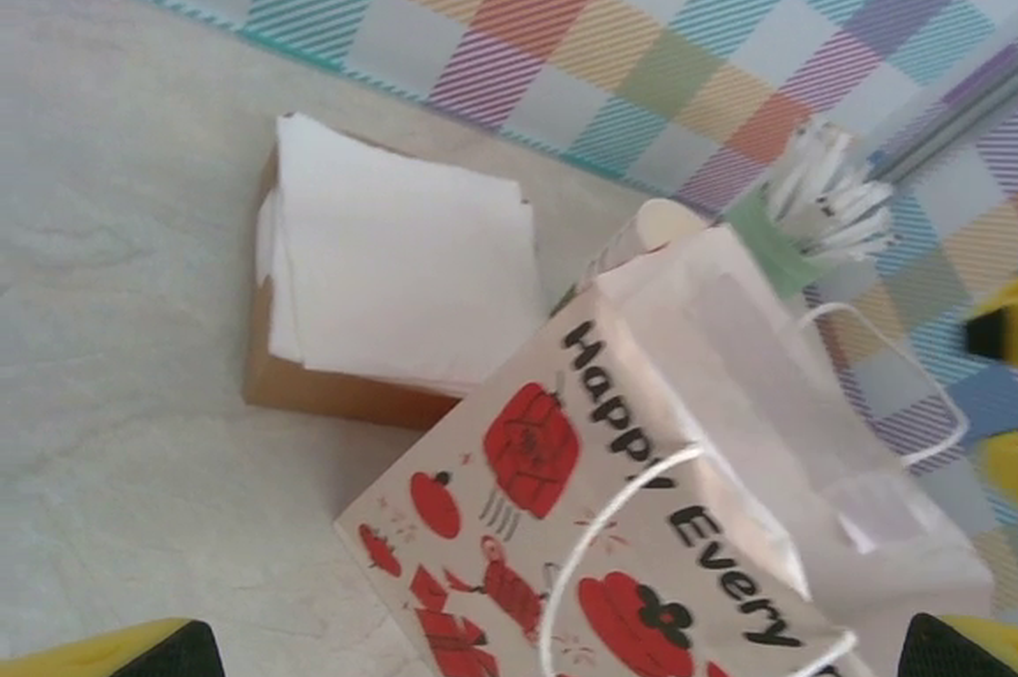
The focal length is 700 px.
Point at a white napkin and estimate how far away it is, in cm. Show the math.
Position in the image: (397, 261)
Opposite edges: (258, 232), (538, 287)
Apparent size = sqrt((538 - 258)^2 + (287 - 232)^2) = 285 px
Physical size: about 20.2 cm
Depth = focal length * physical size / apparent size = 700 * 20.2 / 285 = 49.6 cm
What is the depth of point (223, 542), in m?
0.383
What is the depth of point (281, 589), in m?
0.389
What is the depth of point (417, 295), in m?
0.467
